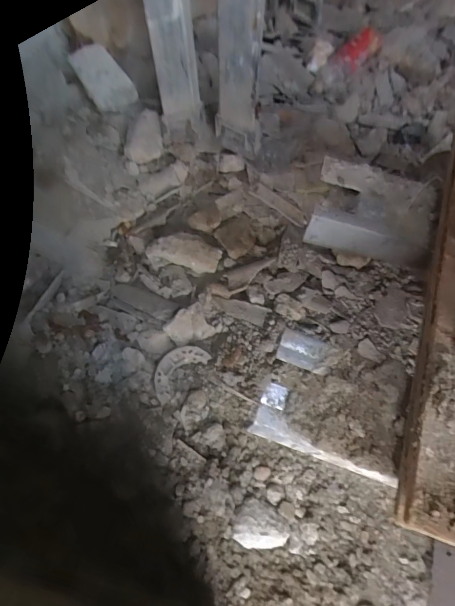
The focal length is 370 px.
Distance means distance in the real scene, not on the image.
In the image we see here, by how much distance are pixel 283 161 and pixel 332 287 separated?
0.279 metres

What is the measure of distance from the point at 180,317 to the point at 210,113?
491mm

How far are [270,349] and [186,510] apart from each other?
0.800ft

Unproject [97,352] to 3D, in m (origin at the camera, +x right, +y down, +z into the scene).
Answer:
(-0.189, 0.072, 0.543)

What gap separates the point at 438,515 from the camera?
8.41 inches

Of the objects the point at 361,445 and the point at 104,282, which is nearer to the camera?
the point at 361,445

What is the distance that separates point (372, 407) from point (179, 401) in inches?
13.52

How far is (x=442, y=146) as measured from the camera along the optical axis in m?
0.781

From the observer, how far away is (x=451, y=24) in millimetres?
918

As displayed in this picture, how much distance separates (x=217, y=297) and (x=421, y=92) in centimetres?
67.5

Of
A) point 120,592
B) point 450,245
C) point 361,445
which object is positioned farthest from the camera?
point 120,592

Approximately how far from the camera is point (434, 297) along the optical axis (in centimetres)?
27.8

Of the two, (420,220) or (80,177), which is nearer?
(420,220)

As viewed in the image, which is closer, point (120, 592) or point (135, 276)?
point (120, 592)

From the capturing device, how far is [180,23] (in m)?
0.569

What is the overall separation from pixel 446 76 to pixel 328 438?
0.955 meters

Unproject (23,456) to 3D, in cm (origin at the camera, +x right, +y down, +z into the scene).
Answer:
(-26.7, 20.1, 49.0)

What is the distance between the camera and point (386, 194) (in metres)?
0.338

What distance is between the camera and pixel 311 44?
939 mm

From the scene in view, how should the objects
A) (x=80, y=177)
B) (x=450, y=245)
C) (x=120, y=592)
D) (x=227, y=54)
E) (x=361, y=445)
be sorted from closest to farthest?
(x=361, y=445) → (x=450, y=245) → (x=120, y=592) → (x=227, y=54) → (x=80, y=177)

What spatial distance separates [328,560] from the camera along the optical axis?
18.41 inches

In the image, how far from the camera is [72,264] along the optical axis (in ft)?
2.083

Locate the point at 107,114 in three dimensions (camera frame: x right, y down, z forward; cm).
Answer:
(-24.7, -38.7, 76.9)
